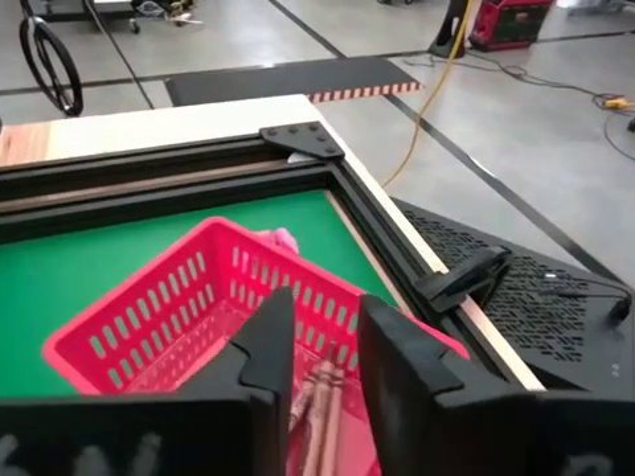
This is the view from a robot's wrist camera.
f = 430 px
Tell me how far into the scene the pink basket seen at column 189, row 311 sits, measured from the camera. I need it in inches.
~9.1 inches.
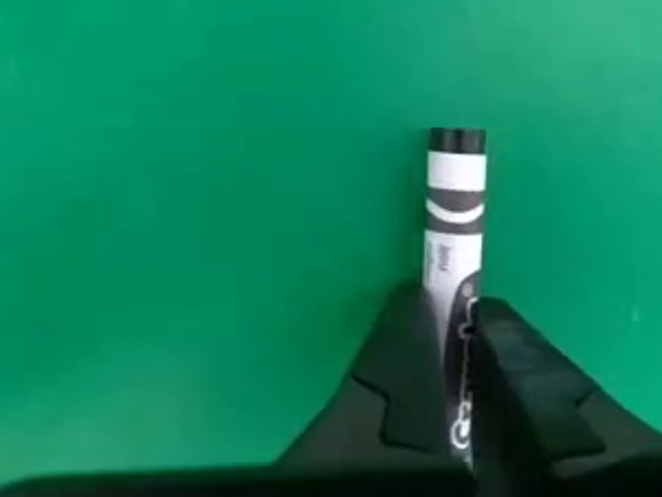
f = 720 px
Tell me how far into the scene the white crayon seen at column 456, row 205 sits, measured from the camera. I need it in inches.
~4.1 inches.
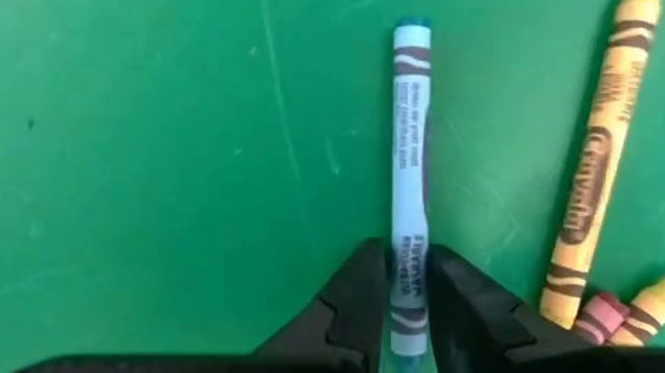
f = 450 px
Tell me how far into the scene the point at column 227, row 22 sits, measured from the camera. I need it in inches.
~4.3 inches.
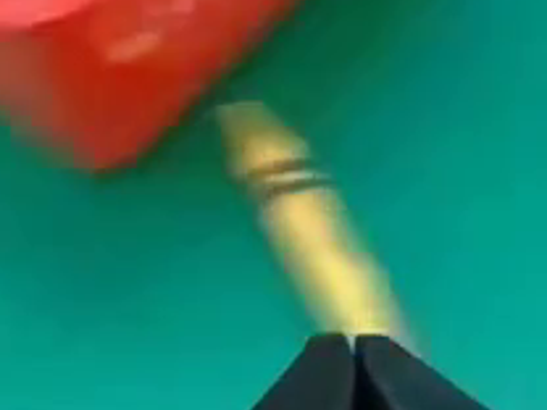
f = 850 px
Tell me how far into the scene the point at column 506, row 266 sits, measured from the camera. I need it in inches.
~6.1 inches.
